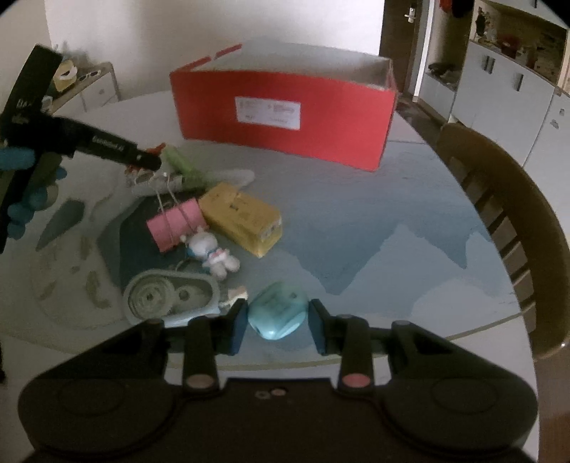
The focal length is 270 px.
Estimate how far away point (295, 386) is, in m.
0.056
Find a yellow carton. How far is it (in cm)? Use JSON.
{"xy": [248, 220], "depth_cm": 20.4}
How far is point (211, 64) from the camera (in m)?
0.336
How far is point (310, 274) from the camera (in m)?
0.210
